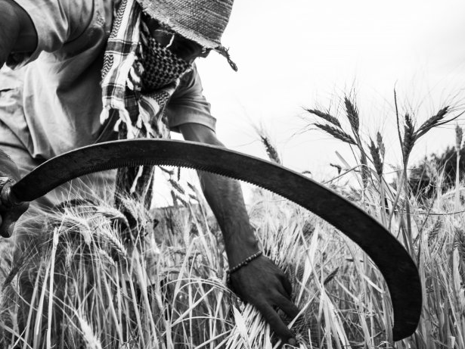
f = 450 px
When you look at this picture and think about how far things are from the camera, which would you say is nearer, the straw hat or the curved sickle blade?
Out of the straw hat and the curved sickle blade, closest to the camera is the curved sickle blade.
